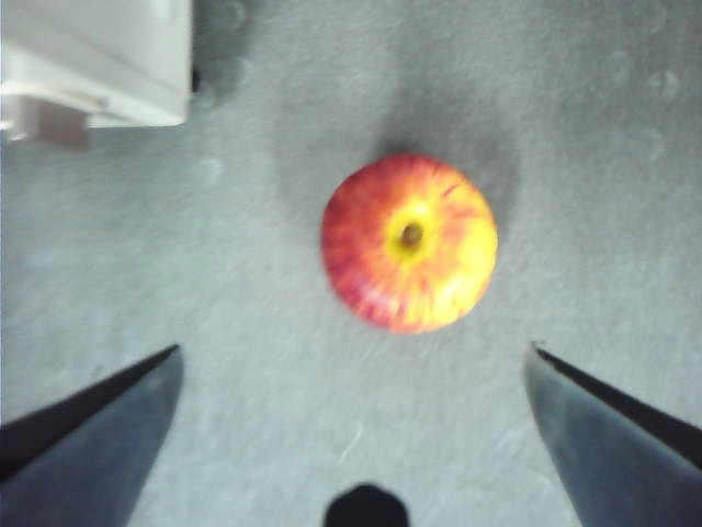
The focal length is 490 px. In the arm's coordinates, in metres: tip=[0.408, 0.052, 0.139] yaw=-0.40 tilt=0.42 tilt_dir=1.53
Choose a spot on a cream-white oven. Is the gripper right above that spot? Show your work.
Cream-white oven: at (94, 60)
Spot straight below the gripper: (382, 331)
Offset right in the picture ≈ -0.094 m
Offset up in the picture ≈ 0.094 m
Picture right, in the arm's axes = (cos(yaw), sin(yaw)) = (cos(-0.40), sin(-0.40)) = (0.921, -0.389)
Picture up, in the arm's axes = (-sin(yaw), cos(yaw)) = (0.389, 0.921)
Move = offset right × picture right + offset up × picture up = -0.094 × (0.921, -0.389) + 0.094 × (0.389, 0.921) = (-0.050, 0.123) m
Target = tip + move = (0.408, 0.052) + (-0.050, 0.123) = (0.358, 0.175) m
Length of the move = √((-0.050)² + 0.123²) = 0.133 m
Lined up (within 0.02 m)? 0.133 ≥ 0.02, so no
